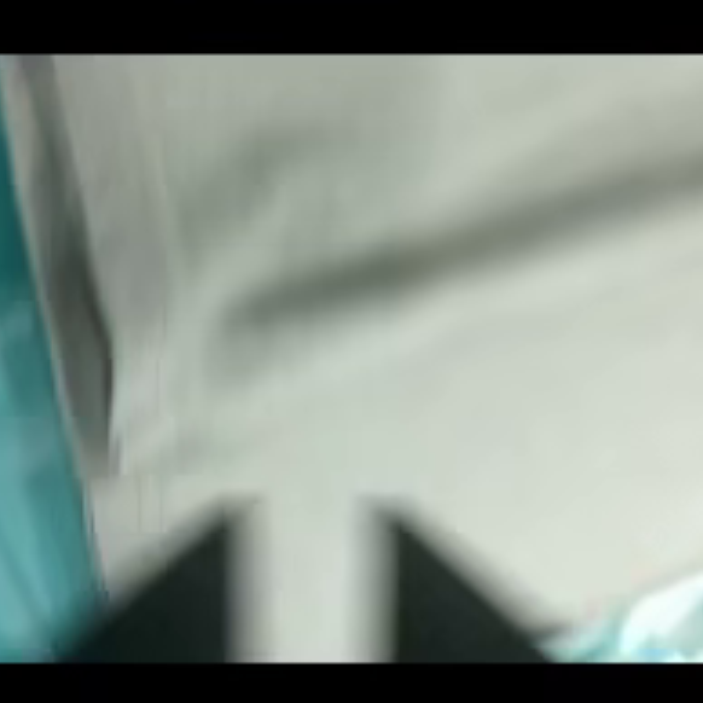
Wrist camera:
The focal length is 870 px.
1. Given the surface at (418, 364) and the surface at (88, 117), return the one closer to the camera.
The surface at (88, 117).
2. Tell me if the surface at (599, 527) is farther away than the surface at (617, 172). Write 1 for yes and 0 for no.
1
3. Figure out the depth difference between the surface at (530, 349) and the closer surface at (259, 103)
(Unit: centimetres) A rough figure will do.
Roughly 9 centimetres.
4. Along the viewing direction, how far away is the surface at (664, 422), in centimetres? A rough figure will do.
Roughly 35 centimetres.
5. How far is the surface at (88, 117) to the surface at (664, 422), in centimetres? A rough figure will do.
Roughly 26 centimetres.
